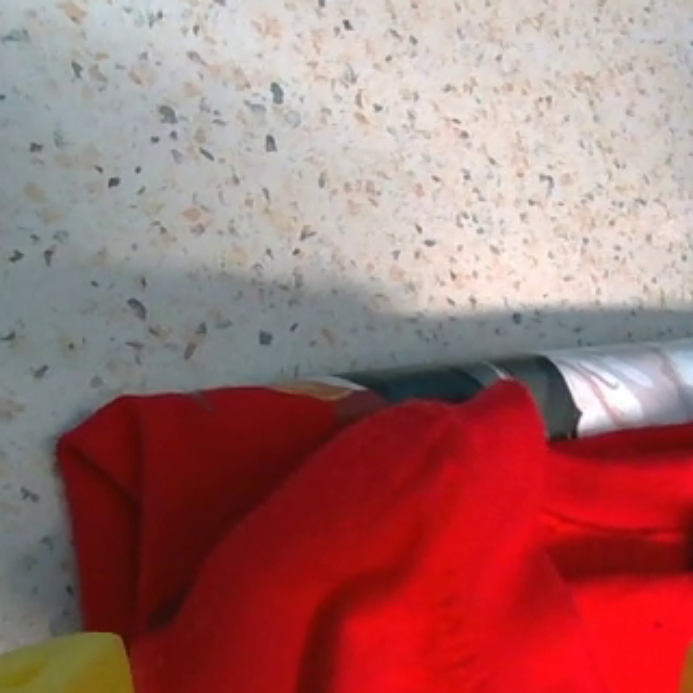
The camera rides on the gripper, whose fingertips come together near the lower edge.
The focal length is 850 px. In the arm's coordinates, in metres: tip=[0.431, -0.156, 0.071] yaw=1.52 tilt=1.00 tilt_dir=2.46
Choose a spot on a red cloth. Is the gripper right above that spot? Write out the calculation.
Red cloth: pixel (408, 626)
Where the gripper would land: (265, 666)
Offset right in the picture ≈ 0.023 m
Offset up in the picture ≈ 0.004 m
Picture right, in the arm's axes = (cos(yaw), sin(yaw)) = (cos(1.52), sin(1.52)) = (0.051, 0.999)
Picture up, in the arm's axes = (-sin(yaw), cos(yaw)) = (-0.999, 0.051)
Move = offset right × picture right + offset up × picture up = 0.023 × (0.051, 0.999) + 0.004 × (-0.999, 0.051) = (-0.003, 0.023) m
Goal = tip + move = (0.431, -0.156) + (-0.003, 0.023) = (0.428, -0.133) m
Distance to move = √((-0.003)² + 0.023²) = 0.023 m
Lined up (within 0.02 m)? 0.023 ≥ 0.02, so no
